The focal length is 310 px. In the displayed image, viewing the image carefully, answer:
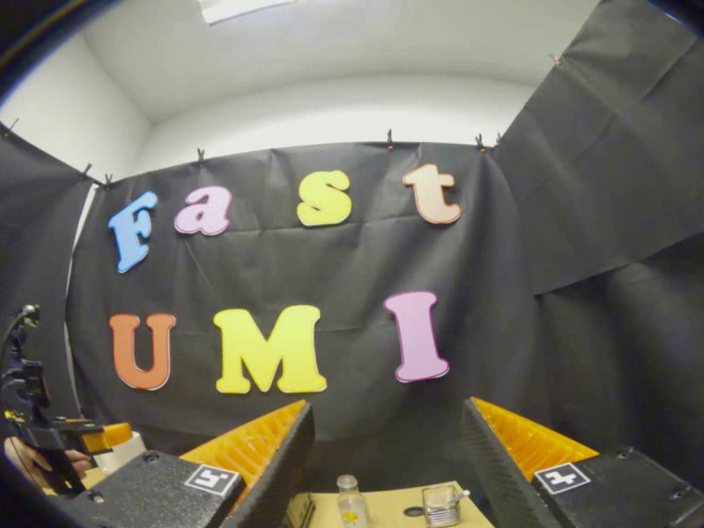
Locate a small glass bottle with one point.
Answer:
(351,503)

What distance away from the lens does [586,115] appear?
535mm

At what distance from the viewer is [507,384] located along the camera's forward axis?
77.7cm

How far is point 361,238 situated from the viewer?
100.0cm

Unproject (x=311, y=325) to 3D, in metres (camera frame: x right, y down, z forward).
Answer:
(-0.127, 0.210, 0.884)

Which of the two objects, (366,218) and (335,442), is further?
(366,218)

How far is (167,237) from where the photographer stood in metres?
0.968

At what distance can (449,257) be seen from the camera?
944 mm

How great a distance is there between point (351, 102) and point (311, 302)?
52.83 inches

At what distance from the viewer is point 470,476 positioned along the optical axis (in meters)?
0.667

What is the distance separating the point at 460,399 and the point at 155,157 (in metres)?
2.065

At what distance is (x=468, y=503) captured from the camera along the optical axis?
0.468m

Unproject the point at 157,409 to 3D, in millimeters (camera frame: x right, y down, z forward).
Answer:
(-695, 537, 740)

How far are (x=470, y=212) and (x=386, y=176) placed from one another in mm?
356

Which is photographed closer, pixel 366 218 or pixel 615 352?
pixel 615 352

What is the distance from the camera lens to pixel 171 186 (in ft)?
3.375

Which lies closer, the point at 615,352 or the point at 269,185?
the point at 615,352

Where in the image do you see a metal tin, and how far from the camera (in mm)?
(441, 506), 419 mm

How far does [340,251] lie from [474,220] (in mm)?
489
